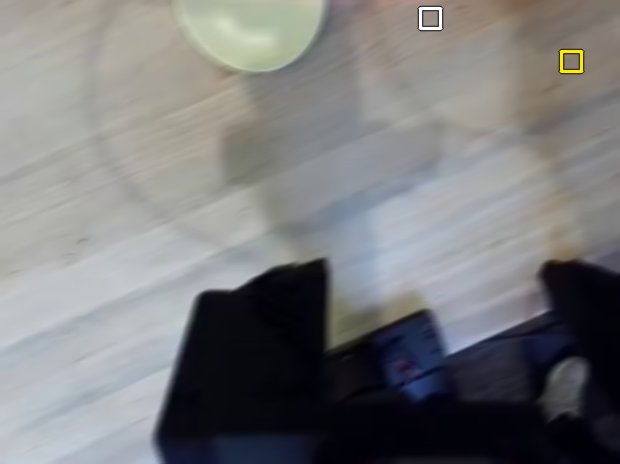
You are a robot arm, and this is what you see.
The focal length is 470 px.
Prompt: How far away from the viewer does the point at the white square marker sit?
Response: 0.395 metres.

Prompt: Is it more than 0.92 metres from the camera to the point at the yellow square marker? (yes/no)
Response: No.

